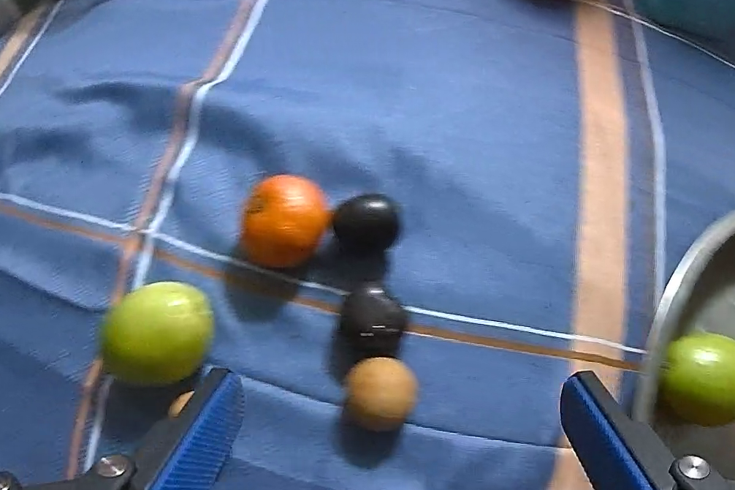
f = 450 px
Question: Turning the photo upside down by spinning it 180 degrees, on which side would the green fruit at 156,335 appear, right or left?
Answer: Right

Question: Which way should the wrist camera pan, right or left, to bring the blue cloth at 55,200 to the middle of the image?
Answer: Left

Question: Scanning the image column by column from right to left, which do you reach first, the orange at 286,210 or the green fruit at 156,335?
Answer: The orange

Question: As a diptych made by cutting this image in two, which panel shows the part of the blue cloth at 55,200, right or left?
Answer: Left

